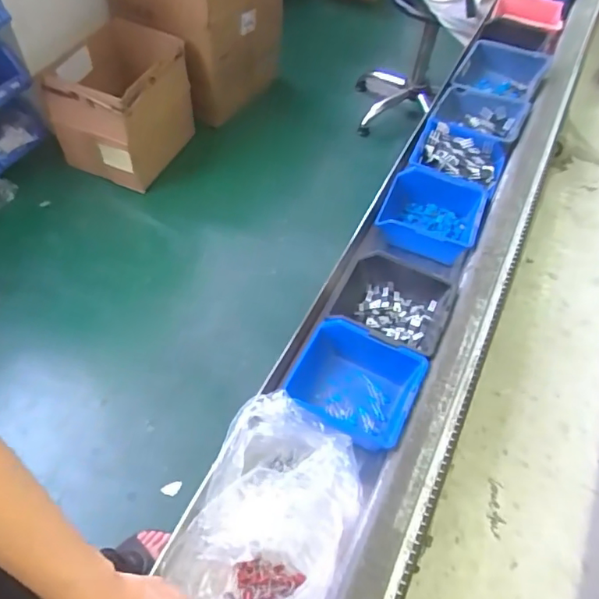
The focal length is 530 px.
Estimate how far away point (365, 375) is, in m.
0.571
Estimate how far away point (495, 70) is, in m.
0.904
